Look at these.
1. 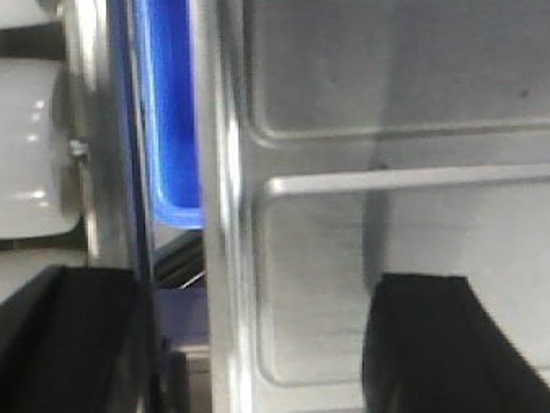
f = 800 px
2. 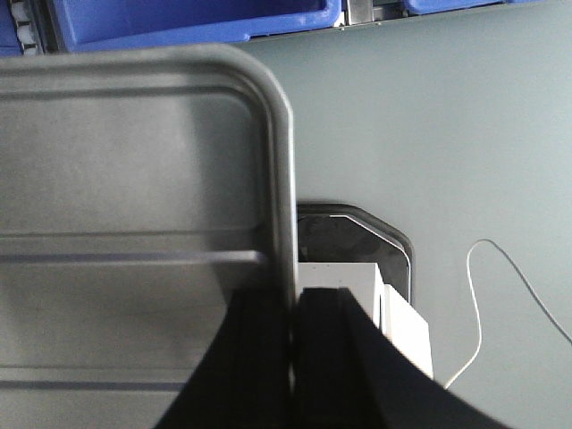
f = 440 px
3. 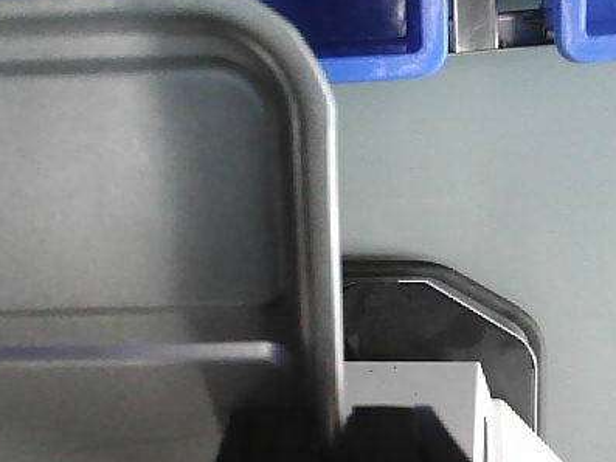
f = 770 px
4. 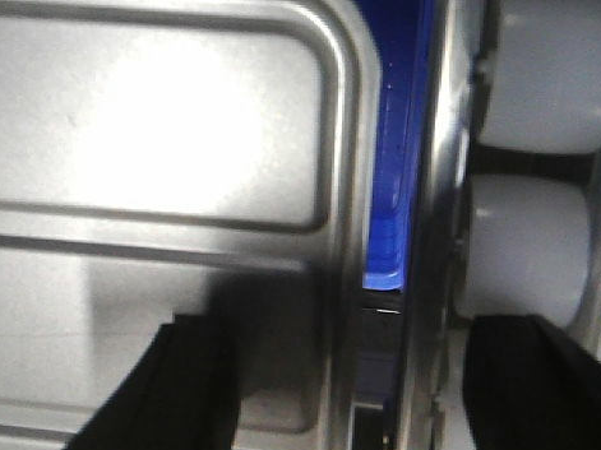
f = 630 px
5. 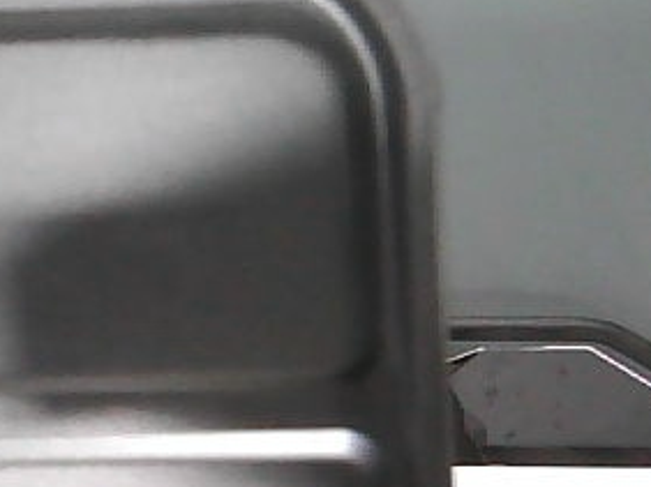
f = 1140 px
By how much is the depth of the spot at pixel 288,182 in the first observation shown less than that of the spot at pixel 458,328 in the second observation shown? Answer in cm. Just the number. 96.0
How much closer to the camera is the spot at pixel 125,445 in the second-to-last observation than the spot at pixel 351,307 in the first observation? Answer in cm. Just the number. 5.0
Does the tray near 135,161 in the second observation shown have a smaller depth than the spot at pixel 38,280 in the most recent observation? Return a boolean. True
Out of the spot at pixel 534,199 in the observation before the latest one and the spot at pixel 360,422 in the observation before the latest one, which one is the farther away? spot at pixel 360,422 in the observation before the latest one
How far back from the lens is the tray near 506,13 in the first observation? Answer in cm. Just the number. 11.0
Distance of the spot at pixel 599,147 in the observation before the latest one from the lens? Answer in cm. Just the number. 10.5
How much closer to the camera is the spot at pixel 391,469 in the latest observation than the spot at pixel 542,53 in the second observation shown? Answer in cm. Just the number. 76.4
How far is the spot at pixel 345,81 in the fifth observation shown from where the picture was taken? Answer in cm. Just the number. 12.0
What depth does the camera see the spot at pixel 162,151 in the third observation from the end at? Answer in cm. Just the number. 11.5
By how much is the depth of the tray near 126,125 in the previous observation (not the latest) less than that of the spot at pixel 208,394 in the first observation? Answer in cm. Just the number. 5.9
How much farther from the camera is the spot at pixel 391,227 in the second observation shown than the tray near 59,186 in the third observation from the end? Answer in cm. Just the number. 98.1
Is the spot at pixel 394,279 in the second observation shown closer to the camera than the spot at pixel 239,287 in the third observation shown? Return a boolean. False
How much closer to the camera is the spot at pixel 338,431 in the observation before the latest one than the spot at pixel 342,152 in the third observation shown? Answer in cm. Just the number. 107.4
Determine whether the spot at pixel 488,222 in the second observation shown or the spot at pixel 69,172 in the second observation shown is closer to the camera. spot at pixel 69,172 in the second observation shown
